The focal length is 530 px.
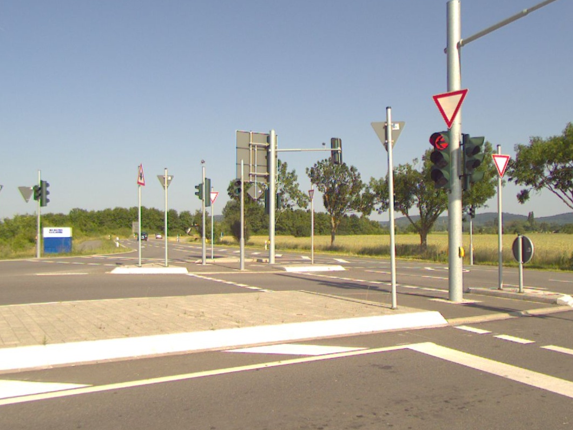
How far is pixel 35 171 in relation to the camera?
23900 millimetres

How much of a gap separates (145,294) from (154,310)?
6.53 feet

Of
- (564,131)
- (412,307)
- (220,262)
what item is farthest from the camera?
(564,131)

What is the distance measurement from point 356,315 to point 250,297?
2253 millimetres

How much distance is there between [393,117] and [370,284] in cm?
586

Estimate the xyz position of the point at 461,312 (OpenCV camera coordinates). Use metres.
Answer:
(2.88, 1.55, 8.96)

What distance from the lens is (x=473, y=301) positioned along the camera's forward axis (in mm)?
10407

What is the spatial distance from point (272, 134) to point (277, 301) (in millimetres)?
17507

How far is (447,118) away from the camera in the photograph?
11325 mm

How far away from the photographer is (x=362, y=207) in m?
52.1

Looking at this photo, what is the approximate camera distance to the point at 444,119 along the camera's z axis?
1135cm

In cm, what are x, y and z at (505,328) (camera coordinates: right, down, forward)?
(313, 157, 780)

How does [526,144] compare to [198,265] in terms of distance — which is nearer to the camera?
[198,265]

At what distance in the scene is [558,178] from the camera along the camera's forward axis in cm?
3938

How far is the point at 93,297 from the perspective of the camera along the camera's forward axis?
9203 mm

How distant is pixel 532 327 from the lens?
25.8 feet

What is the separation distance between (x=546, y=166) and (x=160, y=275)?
30.1m

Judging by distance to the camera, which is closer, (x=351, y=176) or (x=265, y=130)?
(x=265, y=130)

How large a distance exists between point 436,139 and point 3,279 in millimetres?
10415

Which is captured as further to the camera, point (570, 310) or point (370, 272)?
point (370, 272)

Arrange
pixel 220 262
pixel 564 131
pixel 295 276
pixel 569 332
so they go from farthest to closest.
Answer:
pixel 564 131 > pixel 220 262 > pixel 295 276 > pixel 569 332

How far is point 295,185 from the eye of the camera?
235 feet

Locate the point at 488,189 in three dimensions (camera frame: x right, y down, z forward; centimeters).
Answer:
(1566, -186, 4229)
